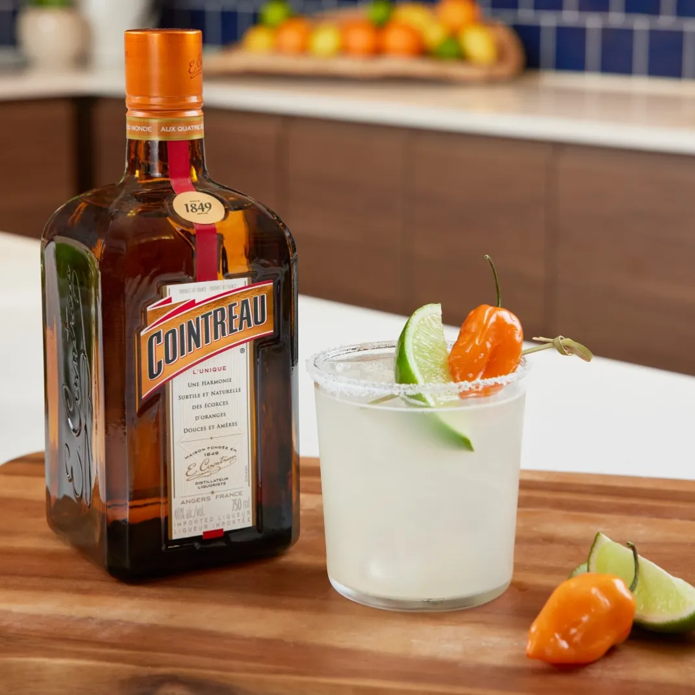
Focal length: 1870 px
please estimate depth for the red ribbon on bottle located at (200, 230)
82.1 cm.
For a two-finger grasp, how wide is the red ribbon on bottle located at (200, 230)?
0.9 cm.
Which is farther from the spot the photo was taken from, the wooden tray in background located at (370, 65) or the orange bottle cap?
The wooden tray in background.
